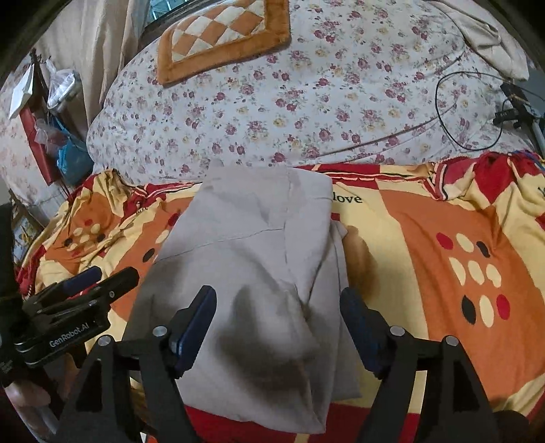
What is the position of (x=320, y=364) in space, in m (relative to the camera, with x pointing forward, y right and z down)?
(0.126, 0.031, 0.093)

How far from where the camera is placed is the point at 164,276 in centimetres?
19.9

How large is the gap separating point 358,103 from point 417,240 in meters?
0.331

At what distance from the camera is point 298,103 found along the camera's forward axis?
0.408m

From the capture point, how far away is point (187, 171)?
0.522 metres

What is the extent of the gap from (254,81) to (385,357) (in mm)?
564

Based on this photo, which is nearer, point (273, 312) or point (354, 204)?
point (273, 312)

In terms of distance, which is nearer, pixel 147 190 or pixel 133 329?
pixel 133 329

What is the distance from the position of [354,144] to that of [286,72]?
24.6 cm

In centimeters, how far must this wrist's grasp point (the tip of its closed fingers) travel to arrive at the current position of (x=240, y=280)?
4.7

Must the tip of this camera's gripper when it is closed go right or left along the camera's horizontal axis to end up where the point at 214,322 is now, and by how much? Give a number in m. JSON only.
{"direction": "left", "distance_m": 0.047}

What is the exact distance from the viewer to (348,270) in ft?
0.750

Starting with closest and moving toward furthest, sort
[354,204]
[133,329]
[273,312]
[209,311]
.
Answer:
[209,311] → [273,312] → [133,329] → [354,204]

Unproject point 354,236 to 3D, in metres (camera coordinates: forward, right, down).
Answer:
(0.264, 0.103, 0.004)

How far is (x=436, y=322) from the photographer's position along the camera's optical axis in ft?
0.505

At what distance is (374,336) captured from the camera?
6.9cm

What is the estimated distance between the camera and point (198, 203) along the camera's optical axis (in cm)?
28.8

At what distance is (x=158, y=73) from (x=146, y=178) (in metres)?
0.343

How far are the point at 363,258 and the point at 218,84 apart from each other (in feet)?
1.741

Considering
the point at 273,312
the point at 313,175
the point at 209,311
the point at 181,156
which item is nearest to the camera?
the point at 209,311

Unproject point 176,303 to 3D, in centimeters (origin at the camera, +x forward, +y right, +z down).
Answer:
(16.7, -9.0, 6.3)

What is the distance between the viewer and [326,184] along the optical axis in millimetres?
222

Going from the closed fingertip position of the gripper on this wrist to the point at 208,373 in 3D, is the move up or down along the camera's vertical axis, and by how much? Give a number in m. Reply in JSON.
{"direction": "down", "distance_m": 0.056}

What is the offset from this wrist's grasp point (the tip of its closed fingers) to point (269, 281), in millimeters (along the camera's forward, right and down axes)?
(29, -6, 1)

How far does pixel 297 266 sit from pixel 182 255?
13.0 centimetres

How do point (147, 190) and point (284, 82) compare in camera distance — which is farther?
point (147, 190)

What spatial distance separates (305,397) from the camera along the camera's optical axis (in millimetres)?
98
